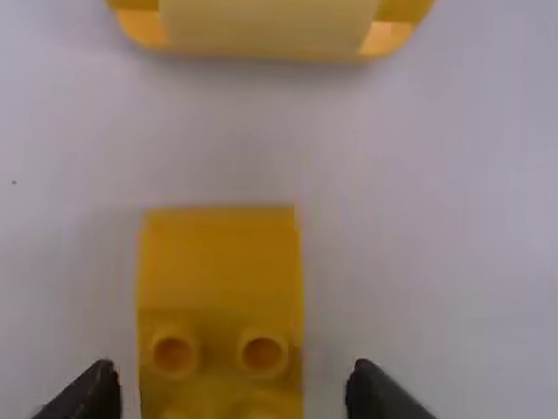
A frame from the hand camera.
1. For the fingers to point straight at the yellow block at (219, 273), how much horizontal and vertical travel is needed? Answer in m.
0.002 m to the left, 0.026 m up.
